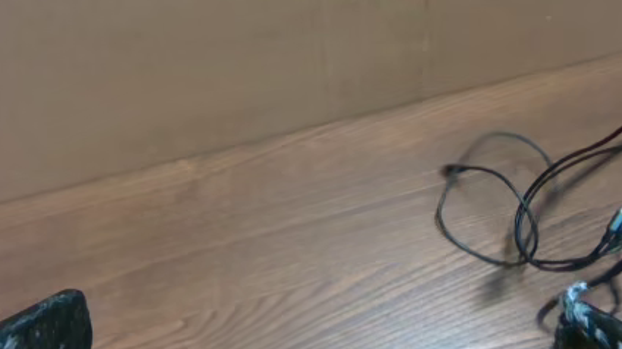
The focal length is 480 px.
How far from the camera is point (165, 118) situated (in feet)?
2.237

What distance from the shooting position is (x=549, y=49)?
28.91 inches

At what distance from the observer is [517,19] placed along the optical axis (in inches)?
26.49

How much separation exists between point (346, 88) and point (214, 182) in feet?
0.792

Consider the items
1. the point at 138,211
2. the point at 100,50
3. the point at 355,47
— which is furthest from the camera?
the point at 138,211

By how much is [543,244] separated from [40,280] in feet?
2.165

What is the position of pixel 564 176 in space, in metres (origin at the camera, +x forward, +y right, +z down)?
(0.648, 0.352, 0.003)

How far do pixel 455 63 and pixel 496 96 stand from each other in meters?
0.093

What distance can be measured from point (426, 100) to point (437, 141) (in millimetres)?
87

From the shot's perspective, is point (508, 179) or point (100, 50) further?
point (508, 179)

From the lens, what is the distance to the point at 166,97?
25.68 inches

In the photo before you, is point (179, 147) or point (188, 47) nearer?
point (188, 47)

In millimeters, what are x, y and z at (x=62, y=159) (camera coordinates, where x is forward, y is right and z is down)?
(702, -359, -23)

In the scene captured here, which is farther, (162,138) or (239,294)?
(162,138)

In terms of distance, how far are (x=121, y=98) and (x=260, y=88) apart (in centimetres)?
18.5

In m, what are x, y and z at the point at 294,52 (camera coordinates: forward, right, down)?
(0.638, -0.022, -0.165)

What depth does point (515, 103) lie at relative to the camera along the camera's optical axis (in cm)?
73.6

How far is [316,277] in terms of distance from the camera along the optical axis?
609mm

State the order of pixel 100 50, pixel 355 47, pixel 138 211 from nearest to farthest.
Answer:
pixel 100 50 < pixel 355 47 < pixel 138 211

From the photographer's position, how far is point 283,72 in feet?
2.171

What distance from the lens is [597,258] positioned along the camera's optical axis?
22.62 inches

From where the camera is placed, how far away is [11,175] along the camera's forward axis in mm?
704

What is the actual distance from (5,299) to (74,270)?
0.091 metres
